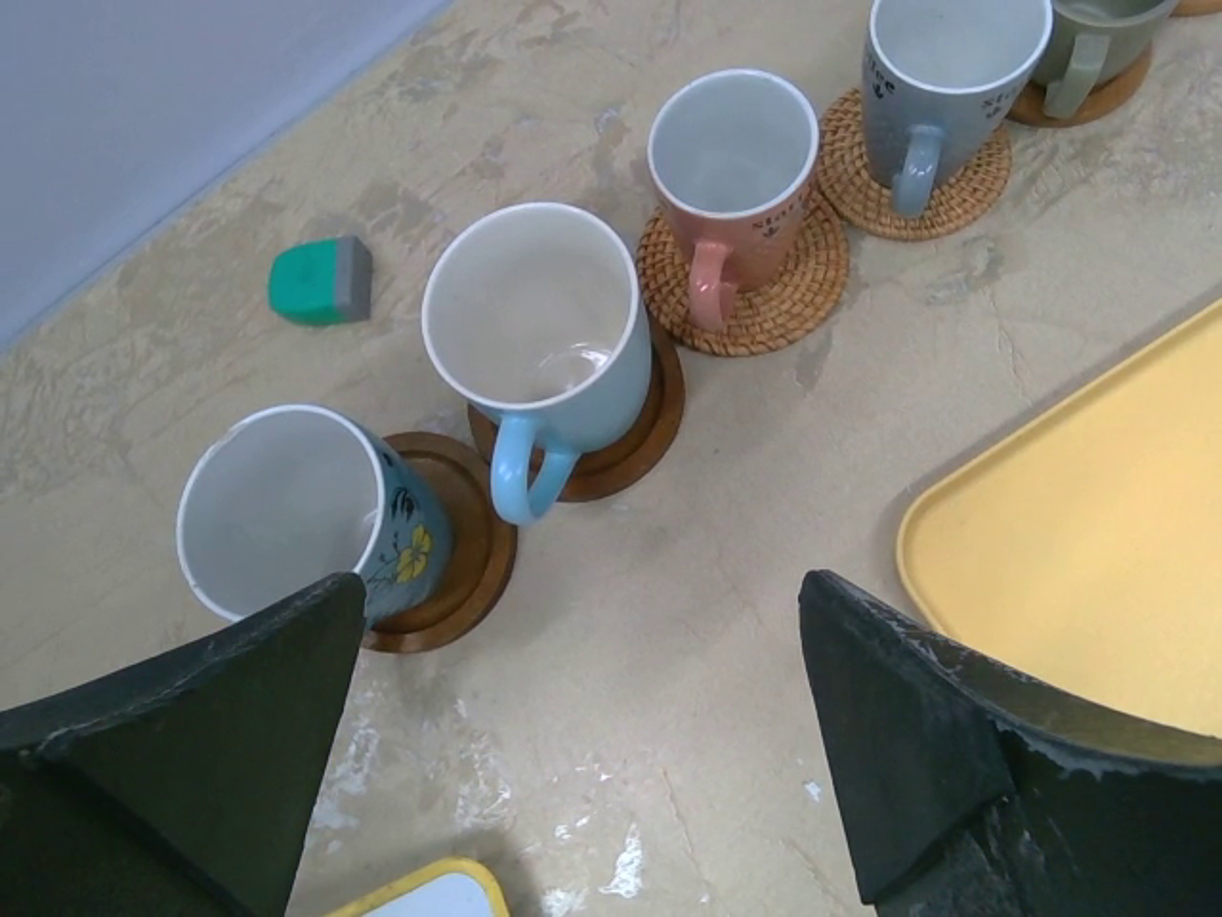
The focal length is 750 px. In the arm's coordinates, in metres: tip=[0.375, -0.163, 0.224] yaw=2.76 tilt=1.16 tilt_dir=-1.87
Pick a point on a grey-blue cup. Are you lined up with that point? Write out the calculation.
Grey-blue cup: at (948, 65)
Where the gripper would land if lowered straight down: (683, 656)
Offset right in the picture ≈ 0.130 m
Offset up in the picture ≈ 0.241 m
Picture right, in the arm's axes = (cos(yaw), sin(yaw)) = (cos(2.76), sin(2.76)) = (-0.928, 0.372)
Picture up, in the arm's axes = (-sin(yaw), cos(yaw)) = (-0.372, -0.928)
Move = offset right * picture right + offset up * picture up = 0.130 * (-0.928, 0.372) + 0.241 * (-0.372, -0.928) = (-0.210, -0.175) m
Goal = tip + move = (0.375, -0.163) + (-0.210, -0.175) = (0.165, -0.338) m
Distance to move = sqrt((-0.210)^2 + (-0.175)^2) = 0.273 m
Lined up (within 0.02 m)? 0.273 >= 0.02, so no
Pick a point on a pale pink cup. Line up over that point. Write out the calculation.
Pale pink cup: at (736, 134)
Where the gripper would land if lowered straight down: (683, 656)
Offset right in the picture ≈ 0.038 m
Offset up in the picture ≈ 0.217 m
Picture right, in the arm's axes = (cos(yaw), sin(yaw)) = (cos(2.76), sin(2.76)) = (-0.928, 0.372)
Picture up, in the arm's axes = (-sin(yaw), cos(yaw)) = (-0.372, -0.928)
Move = offset right * picture right + offset up * picture up = 0.038 * (-0.928, 0.372) + 0.217 * (-0.372, -0.928) = (-0.116, -0.187) m
Goal = tip + move = (0.375, -0.163) + (-0.116, -0.187) = (0.259, -0.350) m
Distance to move = sqrt((-0.116)^2 + (-0.187)^2) = 0.220 m
Lined up before the move (within 0.02 m)? 0.220 >= 0.02, so no
